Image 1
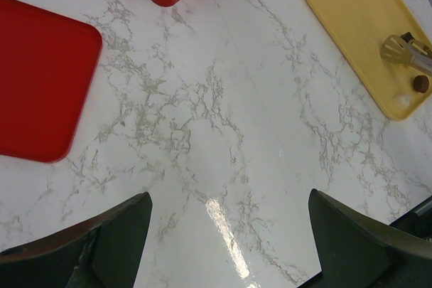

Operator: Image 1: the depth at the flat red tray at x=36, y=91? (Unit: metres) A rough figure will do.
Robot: 0.33
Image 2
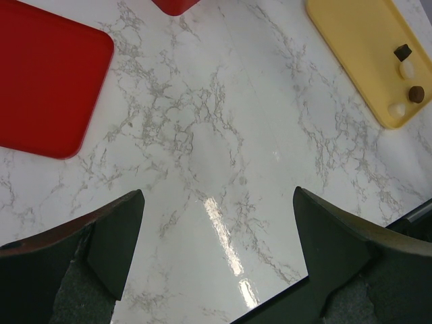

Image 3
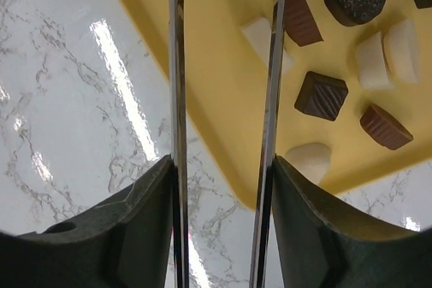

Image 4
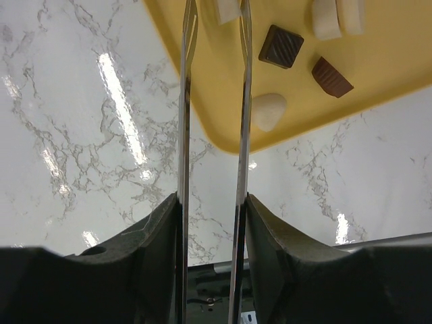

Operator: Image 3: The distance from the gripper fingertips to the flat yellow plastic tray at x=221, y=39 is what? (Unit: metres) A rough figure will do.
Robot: 0.09
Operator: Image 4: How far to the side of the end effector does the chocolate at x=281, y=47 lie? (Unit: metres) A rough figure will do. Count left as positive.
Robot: -0.05
